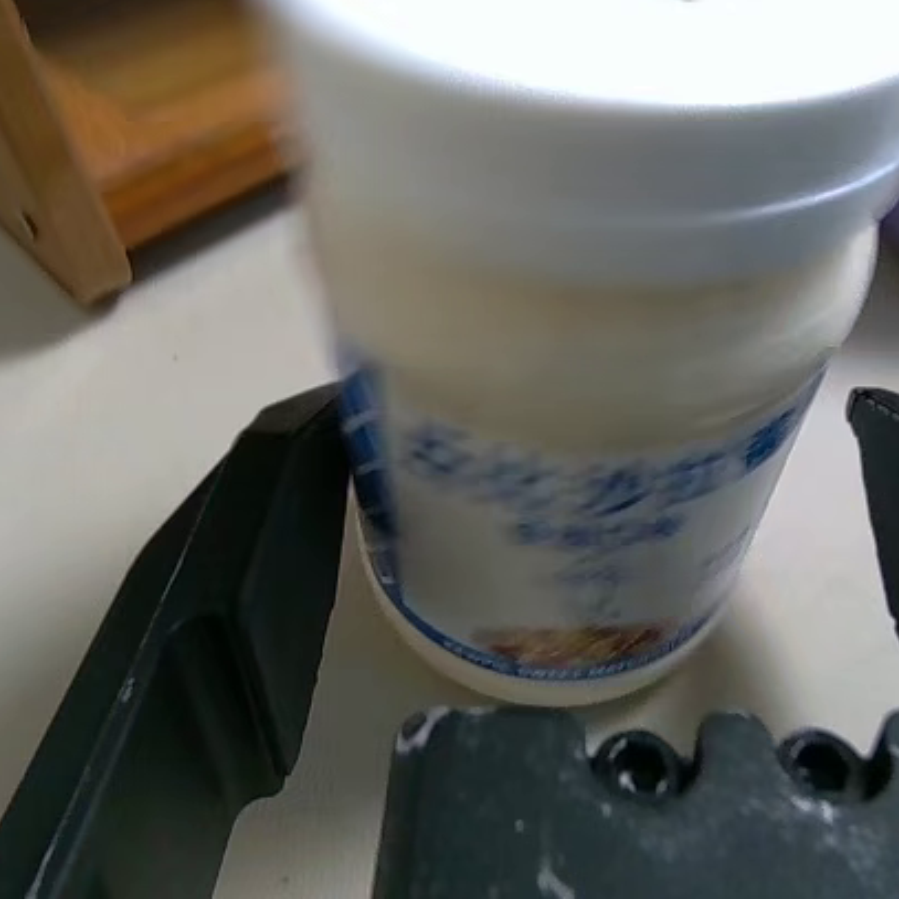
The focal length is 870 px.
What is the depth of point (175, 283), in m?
0.171
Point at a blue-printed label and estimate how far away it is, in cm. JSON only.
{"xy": [542, 566], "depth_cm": 8.8}
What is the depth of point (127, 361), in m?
0.158
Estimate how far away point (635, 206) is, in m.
0.058
